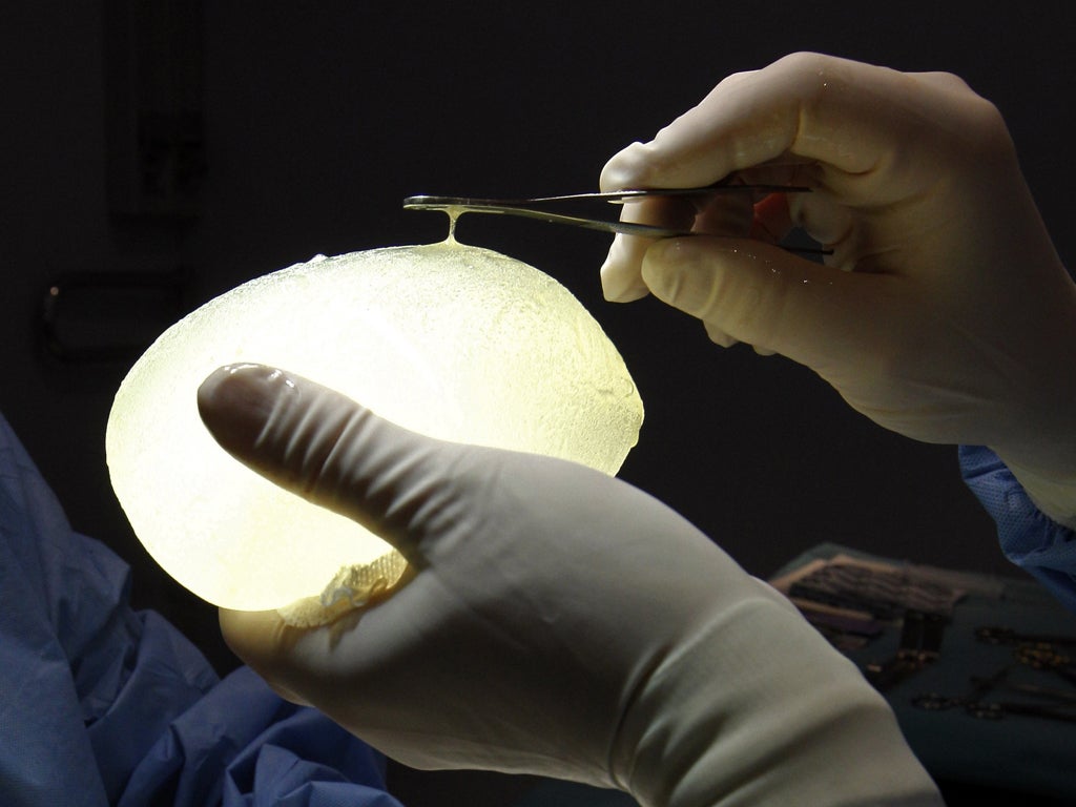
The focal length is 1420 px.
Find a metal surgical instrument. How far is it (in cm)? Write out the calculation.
Location: (614, 198)
Endpoints: (404, 208), (807, 191)
Apparent size = sqrt((807 - 404)^2 + (208 - 191)^2) = 403 px
Actual size: about 11.9 cm
Distance from the camera = focal length * actual size / apparent size = 1420 * 11.9 / 403 = 41.9 cm
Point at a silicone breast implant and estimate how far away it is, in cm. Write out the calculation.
Location: (381, 359)
Endpoints: (123, 501), (587, 316)
Apparent size = sqrt((587 - 123)^2 + (501 - 316)^2) = 500 px
Actual size: about 13.1 cm
Distance from the camera = focal length * actual size / apparent size = 1420 * 13.1 / 500 = 37.2 cm
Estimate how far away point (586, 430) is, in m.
0.392
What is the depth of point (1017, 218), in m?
0.446
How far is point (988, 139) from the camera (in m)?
0.439
